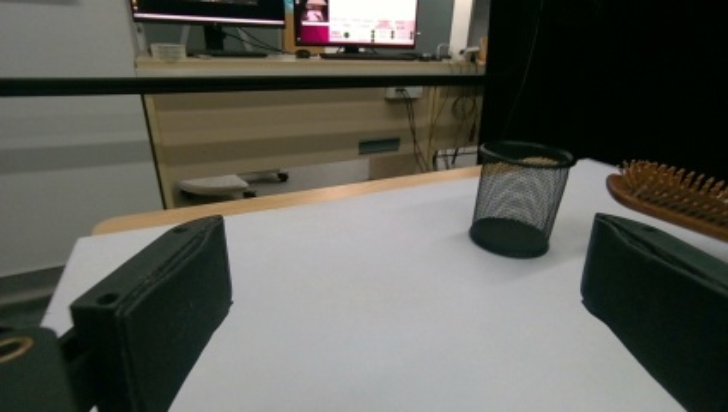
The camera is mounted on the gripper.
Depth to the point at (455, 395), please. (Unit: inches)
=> 9 in
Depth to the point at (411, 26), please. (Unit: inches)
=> 73 in
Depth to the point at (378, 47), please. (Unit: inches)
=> 72 in
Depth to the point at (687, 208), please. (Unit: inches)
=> 13 in
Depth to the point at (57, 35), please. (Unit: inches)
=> 42 in
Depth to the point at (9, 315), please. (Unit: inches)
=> 46 in
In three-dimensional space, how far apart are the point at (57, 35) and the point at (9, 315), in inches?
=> 35 in
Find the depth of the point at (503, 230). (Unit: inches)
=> 14 in
